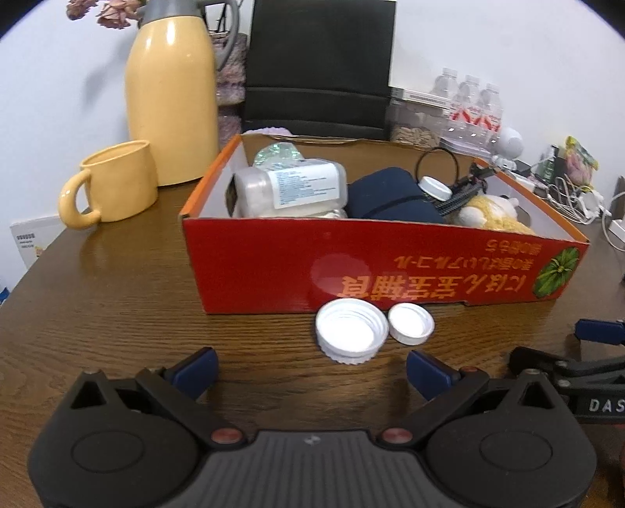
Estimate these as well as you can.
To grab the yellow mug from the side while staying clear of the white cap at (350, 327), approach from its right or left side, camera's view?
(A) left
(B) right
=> (A)
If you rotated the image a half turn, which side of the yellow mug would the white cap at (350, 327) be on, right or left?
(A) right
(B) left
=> (B)
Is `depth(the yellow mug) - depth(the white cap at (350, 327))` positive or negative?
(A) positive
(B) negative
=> (A)
